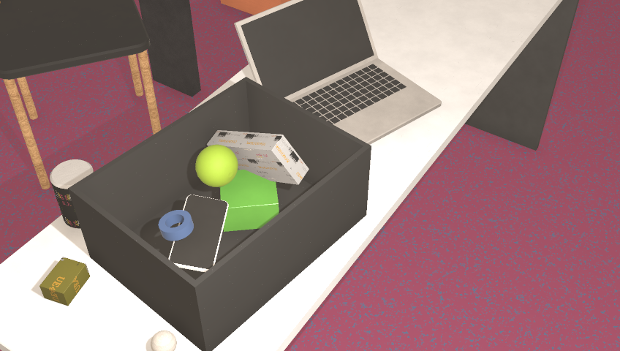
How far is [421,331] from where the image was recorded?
197.1 cm

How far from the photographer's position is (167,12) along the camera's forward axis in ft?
8.22

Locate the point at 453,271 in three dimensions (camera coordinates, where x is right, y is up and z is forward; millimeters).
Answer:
(413, -276, 2119)

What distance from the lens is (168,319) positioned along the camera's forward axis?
1.18 m

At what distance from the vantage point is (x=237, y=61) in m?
2.89

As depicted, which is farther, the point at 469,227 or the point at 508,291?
the point at 469,227

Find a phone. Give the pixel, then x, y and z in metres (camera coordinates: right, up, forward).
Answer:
(202, 235), at (-0.180, -0.099, 1.230)

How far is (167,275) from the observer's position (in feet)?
3.54

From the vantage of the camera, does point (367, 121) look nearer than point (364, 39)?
Yes

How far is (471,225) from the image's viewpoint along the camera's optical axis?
2249 millimetres

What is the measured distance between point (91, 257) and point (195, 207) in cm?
20.3

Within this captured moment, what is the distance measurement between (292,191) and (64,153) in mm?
1353

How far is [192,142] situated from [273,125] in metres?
0.16

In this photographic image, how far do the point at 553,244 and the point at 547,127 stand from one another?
0.55 metres

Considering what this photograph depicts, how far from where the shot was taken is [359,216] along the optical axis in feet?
4.40

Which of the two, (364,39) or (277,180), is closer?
(277,180)

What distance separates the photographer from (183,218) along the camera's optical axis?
1.22 meters

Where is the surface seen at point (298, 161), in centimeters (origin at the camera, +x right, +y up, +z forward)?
(-2.0, 2.4, 128.3)
